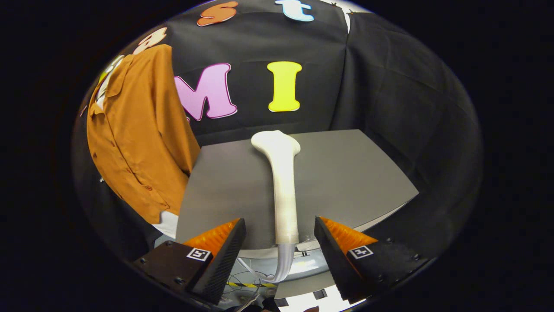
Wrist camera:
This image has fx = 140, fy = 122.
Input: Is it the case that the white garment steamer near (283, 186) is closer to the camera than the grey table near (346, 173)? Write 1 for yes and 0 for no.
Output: 1
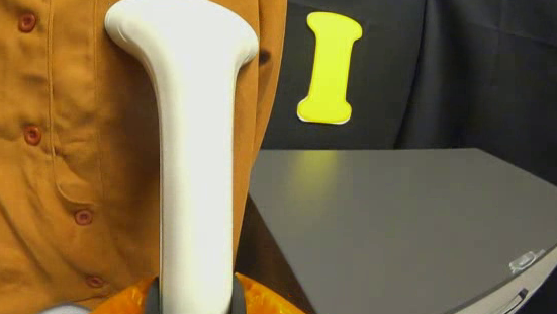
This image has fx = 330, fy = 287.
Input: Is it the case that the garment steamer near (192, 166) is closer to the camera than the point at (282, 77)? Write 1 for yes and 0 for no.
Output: 1
